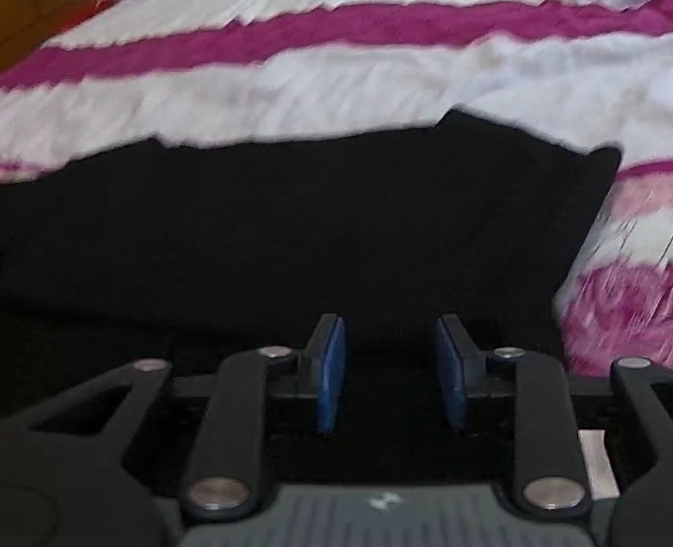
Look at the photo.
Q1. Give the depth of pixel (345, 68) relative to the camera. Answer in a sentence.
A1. The z-distance from the camera to pixel (345, 68) is 50.5 centimetres.

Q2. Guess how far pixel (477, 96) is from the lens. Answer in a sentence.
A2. The range from the camera to pixel (477, 96) is 42.0 centimetres.

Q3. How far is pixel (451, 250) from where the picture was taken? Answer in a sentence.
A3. Looking through the camera, pixel (451, 250) is about 29.5 centimetres away.

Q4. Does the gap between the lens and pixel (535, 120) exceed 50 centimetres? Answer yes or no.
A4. no

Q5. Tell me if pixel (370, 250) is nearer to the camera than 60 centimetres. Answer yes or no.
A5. yes

